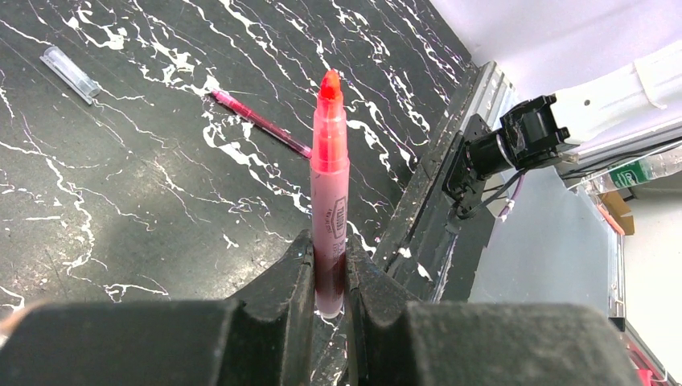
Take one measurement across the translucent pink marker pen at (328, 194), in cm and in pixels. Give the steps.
Physical span ≈ 1.1 cm
Edges: (311, 194), (347, 194)
Span in the image = 347 − 311 = 36 px
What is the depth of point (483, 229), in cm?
52.4
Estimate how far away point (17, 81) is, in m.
0.243
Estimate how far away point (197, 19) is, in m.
0.343
